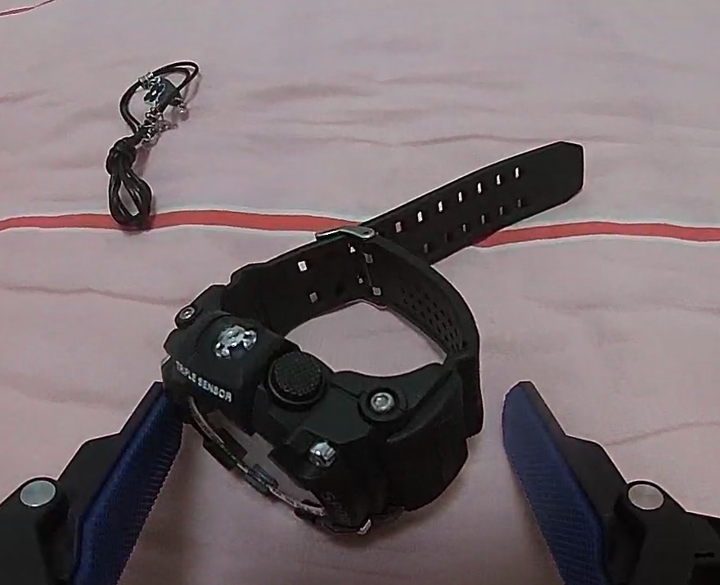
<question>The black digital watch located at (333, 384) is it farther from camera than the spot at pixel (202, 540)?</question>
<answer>nope</answer>
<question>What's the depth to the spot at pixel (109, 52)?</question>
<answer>Roughly 22.0cm.</answer>
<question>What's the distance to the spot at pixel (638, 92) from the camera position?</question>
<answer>The camera is 17.0cm from the spot at pixel (638, 92).</answer>
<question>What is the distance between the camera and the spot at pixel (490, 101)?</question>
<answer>I'd say 17.1cm.</answer>
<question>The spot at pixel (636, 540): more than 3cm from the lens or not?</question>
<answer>yep</answer>
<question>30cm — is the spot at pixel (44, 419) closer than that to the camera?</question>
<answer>yep</answer>
